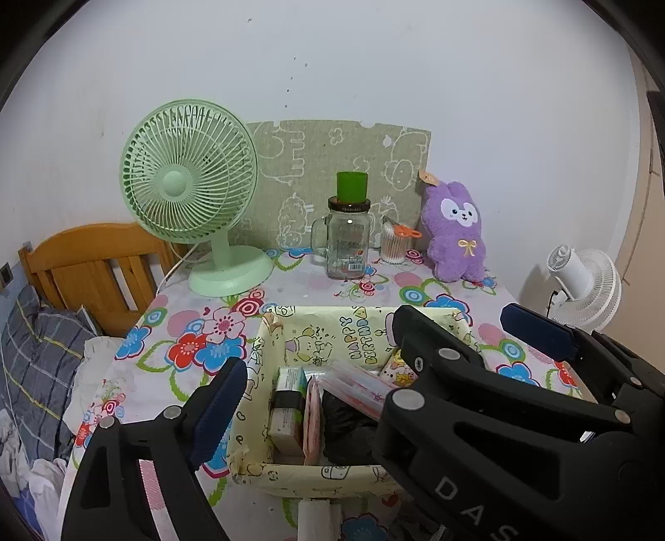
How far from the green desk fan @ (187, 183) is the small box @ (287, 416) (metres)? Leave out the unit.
0.289
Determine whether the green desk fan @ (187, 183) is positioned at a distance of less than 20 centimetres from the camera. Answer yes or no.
no
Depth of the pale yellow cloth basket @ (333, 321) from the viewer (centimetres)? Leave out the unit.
23.9
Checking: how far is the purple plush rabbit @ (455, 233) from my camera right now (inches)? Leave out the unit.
17.6
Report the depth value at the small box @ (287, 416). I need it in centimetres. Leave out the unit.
18.3
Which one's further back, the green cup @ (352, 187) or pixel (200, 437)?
green cup @ (352, 187)
